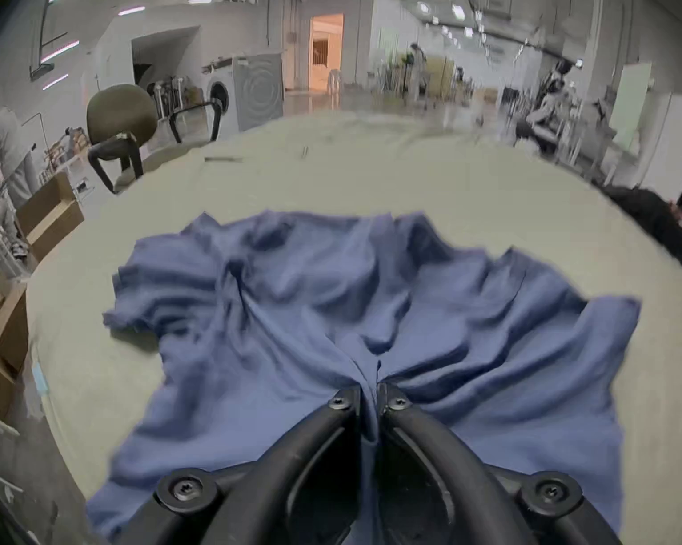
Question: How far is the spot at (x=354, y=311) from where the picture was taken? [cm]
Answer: 18.8 centimeters.

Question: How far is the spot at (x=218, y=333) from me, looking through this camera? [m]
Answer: 0.170 meters.

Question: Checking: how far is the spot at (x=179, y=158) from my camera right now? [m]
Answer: 0.530 meters.

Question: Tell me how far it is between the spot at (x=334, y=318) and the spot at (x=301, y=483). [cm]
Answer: 13.5 centimeters.

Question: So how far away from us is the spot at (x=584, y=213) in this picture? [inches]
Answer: 14.5 inches.

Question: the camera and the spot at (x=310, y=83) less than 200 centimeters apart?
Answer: No.

